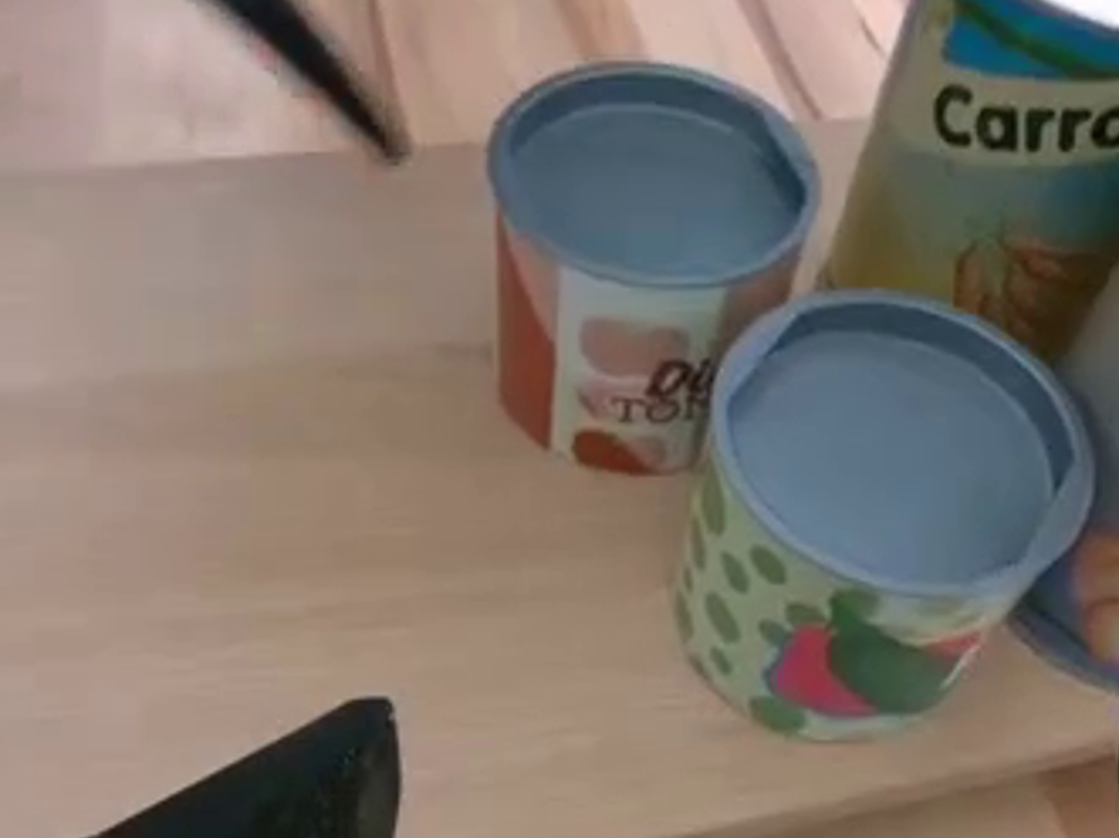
The width across the green dotted can at (887,511) works out to 2.2 inches.
The width across the red-and-white can at (654,258) works out to 2.2 inches.
Based on the photo, the length of the green dotted can at (887,511) is estimated at 3.2 inches.
In the real world, the longest dimension of the red-and-white can at (654,258) is about 3.3 inches.
From the look of it, the green dotted can at (887,511) is 7.0 inches from the camera.
